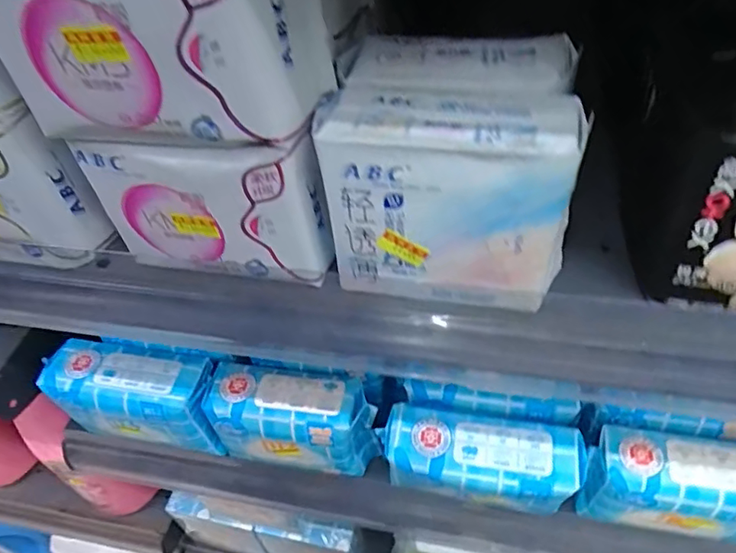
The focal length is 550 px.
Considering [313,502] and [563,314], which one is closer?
[563,314]

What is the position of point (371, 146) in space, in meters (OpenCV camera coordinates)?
(0.001, -0.049, 0.207)

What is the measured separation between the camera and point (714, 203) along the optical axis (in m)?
0.200

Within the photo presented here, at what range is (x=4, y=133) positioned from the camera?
0.236 metres

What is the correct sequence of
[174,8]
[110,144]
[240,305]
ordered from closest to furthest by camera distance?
[174,8], [110,144], [240,305]

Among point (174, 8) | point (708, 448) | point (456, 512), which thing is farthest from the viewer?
point (456, 512)

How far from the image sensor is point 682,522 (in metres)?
0.358

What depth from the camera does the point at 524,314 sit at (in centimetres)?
25.4

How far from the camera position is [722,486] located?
0.334 m

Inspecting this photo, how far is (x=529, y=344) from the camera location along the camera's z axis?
0.259 metres

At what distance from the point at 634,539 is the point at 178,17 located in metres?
0.443

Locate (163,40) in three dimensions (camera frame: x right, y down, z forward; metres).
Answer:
(-0.067, -0.077, 0.179)

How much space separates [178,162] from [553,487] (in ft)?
0.957

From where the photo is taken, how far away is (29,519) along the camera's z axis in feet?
2.436

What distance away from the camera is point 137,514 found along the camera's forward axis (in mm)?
712

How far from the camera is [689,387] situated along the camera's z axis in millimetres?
250

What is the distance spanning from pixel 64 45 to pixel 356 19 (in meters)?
0.144

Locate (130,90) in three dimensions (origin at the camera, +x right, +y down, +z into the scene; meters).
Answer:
(-0.085, -0.067, 0.197)

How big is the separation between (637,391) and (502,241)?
0.103m

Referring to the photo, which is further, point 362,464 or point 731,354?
point 362,464

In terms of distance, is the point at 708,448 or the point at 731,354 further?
the point at 708,448

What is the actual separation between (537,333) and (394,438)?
153 millimetres
